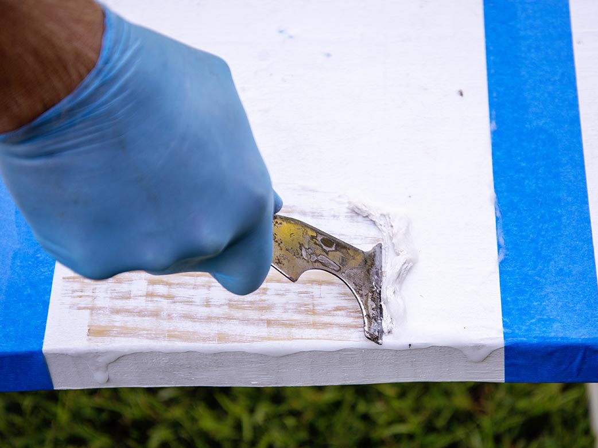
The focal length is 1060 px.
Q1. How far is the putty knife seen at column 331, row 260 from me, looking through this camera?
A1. Roughly 53.0 centimetres

